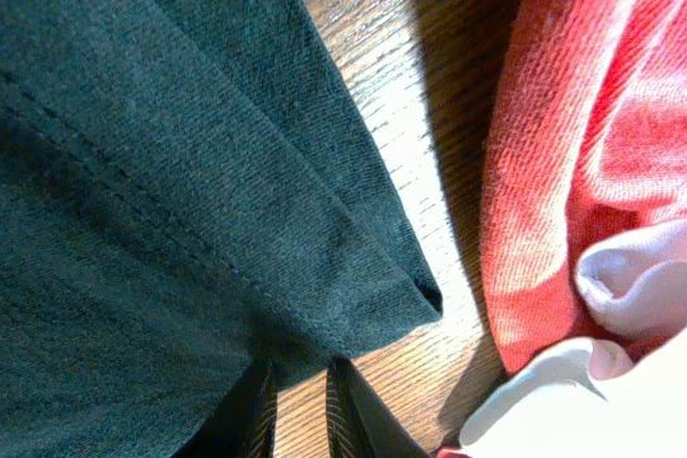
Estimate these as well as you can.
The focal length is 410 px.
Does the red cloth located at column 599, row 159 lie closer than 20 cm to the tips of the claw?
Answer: yep
